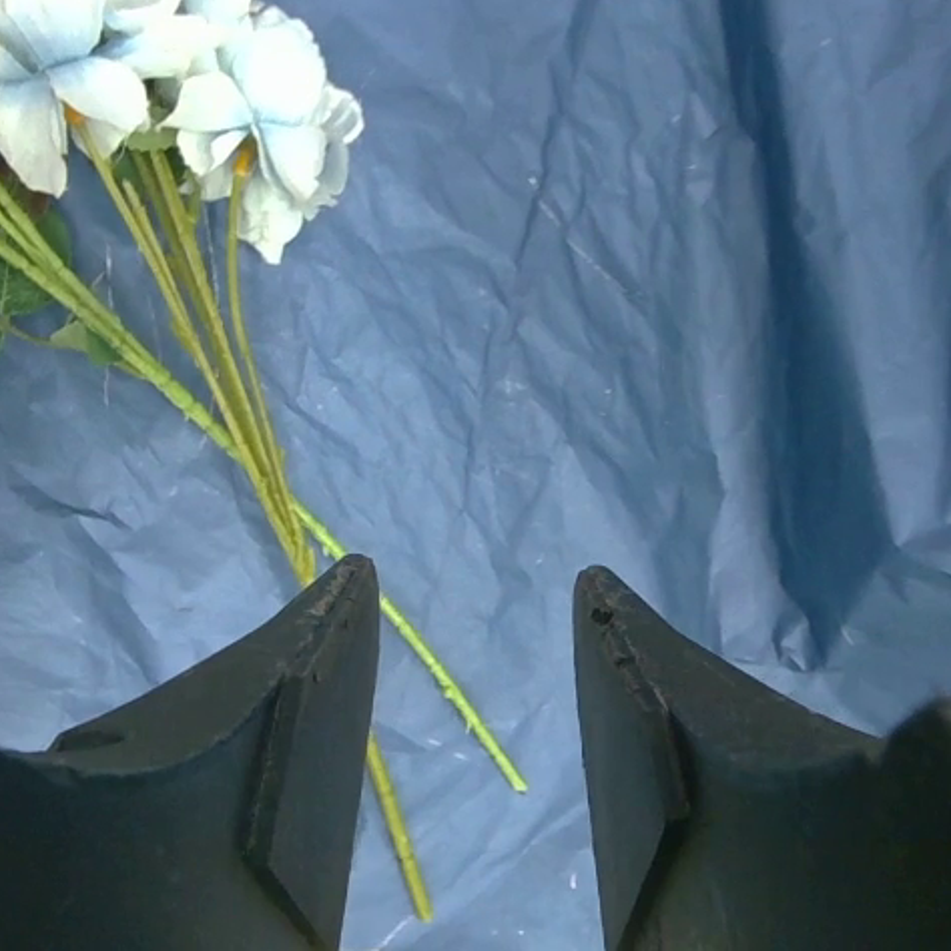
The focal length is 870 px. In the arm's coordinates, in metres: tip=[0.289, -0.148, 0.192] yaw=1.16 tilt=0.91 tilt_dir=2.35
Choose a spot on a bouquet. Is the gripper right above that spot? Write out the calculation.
Bouquet: pixel (163, 83)
Where the gripper would land: (282, 508)
Error right in the picture: about -0.038 m
Error up in the picture: about 0.121 m
Picture right, in the arm's axes = (cos(yaw), sin(yaw)) = (cos(1.16), sin(1.16)) = (0.399, 0.917)
Picture up, in the arm's axes = (-sin(yaw), cos(yaw)) = (-0.917, 0.399)
Move = error right * picture right + error up * picture up = -0.038 * (0.399, 0.917) + 0.121 * (-0.917, 0.399) = (-0.126, 0.013) m
New position = tip + move = (0.289, -0.148) + (-0.126, 0.013) = (0.163, -0.135) m
Distance to move = sqrt((-0.126)^2 + 0.013^2) = 0.127 m
Lined up (within 0.02 m)? 0.127 >= 0.02, so no
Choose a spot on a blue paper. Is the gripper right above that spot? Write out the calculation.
Blue paper: pixel (643, 334)
Where the gripper would land: (282, 508)
Error right in the picture: about 0.156 m
Error up in the picture: about 0.067 m
Picture right, in the arm's axes = (cos(yaw), sin(yaw)) = (cos(1.16), sin(1.16)) = (0.399, 0.917)
Picture up, in the arm's axes = (-sin(yaw), cos(yaw)) = (-0.917, 0.399)
Move = error right * picture right + error up * picture up = 0.156 * (0.399, 0.917) + 0.067 * (-0.917, 0.399) = (0.001, 0.170) m
New position = tip + move = (0.289, -0.148) + (0.001, 0.170) = (0.290, 0.022) m
Distance to move = sqrt(0.001^2 + 0.170^2) = 0.170 m
Lined up (within 0.02 m)? 0.170 >= 0.02, so no
